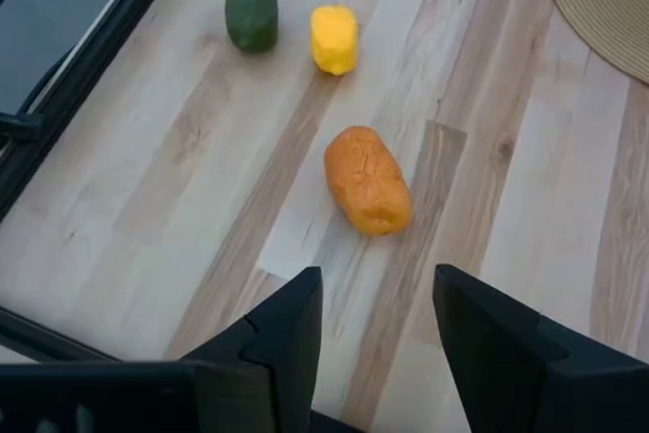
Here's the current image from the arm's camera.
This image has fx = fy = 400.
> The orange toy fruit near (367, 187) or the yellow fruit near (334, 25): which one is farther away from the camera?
The yellow fruit.
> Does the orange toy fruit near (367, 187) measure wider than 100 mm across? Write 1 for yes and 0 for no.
0
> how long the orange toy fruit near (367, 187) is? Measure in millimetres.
~89 mm.
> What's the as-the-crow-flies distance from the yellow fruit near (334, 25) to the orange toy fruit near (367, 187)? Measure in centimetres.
~16.4 cm.
